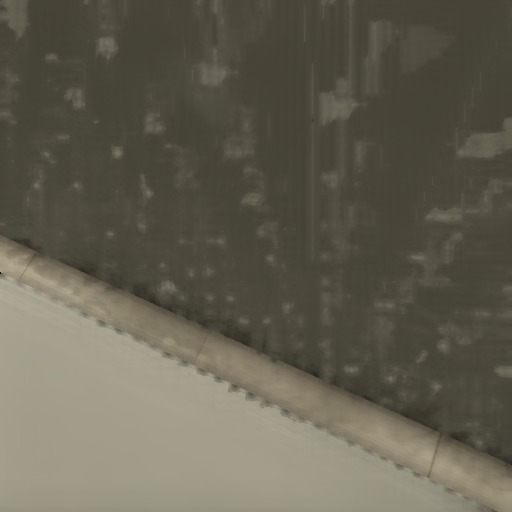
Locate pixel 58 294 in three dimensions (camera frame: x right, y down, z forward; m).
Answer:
(-0.568, 0.111, 1.197)

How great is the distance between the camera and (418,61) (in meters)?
0.103

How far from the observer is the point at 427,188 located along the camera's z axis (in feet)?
0.483

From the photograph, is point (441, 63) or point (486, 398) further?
point (486, 398)

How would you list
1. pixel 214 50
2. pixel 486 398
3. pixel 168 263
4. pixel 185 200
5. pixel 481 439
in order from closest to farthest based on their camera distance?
pixel 214 50 < pixel 185 200 < pixel 486 398 < pixel 168 263 < pixel 481 439

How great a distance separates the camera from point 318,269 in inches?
10.95

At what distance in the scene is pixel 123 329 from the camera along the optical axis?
1131 millimetres

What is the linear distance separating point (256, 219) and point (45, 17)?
5.40 inches

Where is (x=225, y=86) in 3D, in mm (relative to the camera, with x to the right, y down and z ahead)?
(-11, -59, 144)

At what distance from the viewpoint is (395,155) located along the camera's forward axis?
0.138 meters

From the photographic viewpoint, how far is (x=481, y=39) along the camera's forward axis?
91 mm

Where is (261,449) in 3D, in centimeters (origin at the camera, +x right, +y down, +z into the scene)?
(0.1, 5.2, 11.2)

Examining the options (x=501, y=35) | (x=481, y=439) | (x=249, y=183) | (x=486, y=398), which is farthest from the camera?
(x=481, y=439)

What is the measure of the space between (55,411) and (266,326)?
56.9 cm

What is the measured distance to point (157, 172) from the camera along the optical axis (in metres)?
0.245

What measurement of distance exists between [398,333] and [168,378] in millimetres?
205

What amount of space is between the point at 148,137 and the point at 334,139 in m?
0.104

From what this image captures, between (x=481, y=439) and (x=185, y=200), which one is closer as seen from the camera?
(x=185, y=200)

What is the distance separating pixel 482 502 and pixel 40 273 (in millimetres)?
1261

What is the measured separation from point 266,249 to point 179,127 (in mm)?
123

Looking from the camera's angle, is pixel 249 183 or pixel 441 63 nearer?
pixel 441 63

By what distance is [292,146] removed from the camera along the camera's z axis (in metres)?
0.160

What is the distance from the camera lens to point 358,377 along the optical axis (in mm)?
688
